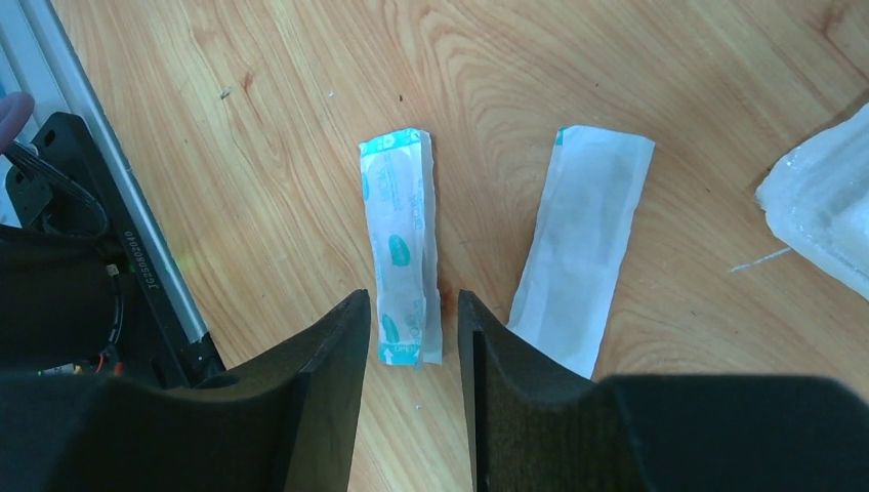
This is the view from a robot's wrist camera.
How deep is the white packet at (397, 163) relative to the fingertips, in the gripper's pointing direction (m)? Roughly 0.05 metres.
